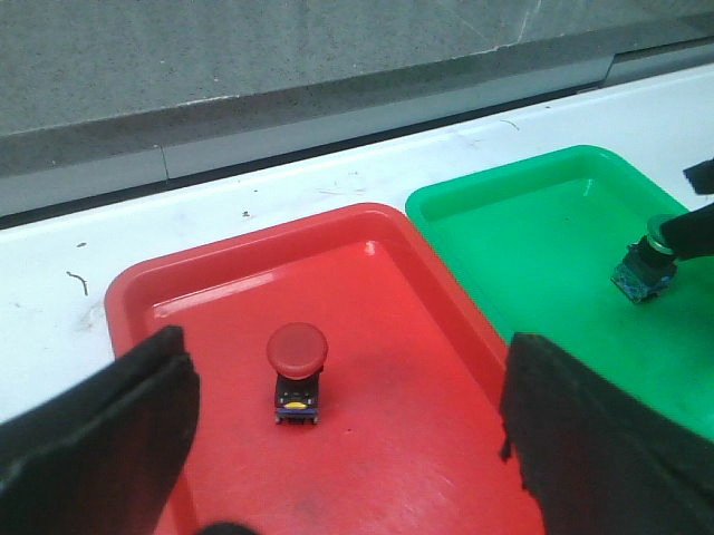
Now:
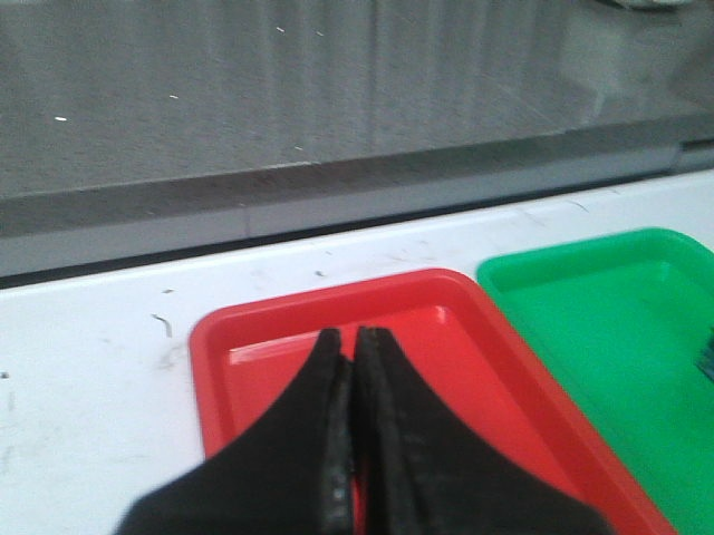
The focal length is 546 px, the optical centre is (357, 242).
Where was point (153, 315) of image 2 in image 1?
[67, 273]
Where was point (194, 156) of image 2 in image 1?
[96, 94]
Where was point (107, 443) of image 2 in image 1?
hidden
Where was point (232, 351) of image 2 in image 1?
[155, 306]
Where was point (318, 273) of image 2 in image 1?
[245, 214]
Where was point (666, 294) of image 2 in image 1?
[591, 214]
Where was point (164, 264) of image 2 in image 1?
[79, 213]
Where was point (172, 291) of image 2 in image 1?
[86, 244]
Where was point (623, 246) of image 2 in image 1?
[551, 168]
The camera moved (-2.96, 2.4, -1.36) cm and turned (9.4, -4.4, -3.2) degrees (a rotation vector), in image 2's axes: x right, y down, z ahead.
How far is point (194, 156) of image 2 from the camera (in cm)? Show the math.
In image 1: (96, 94)
Lens distortion: small
With the camera's turn undone = (96, 94) rotated by (-9.4, 4.4, 3.2) degrees = (159, 178)
Shift in x = 159 - 194 = -35 px
Pixels from centre = 159 - 357 = -198 px
Depth = (focal length * move right - pixels from centre * move ahead) / shift = (546 * (-2.96) - (-198) * (-1.36)) / (-35) = (-1616.16 - 269.28) / (-35) = -1885.44 / (-35) = 53.9 cm
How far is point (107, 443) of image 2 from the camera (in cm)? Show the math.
In image 1: hidden, so can't triangulate
Depth by eye ≈ 39.5 cm
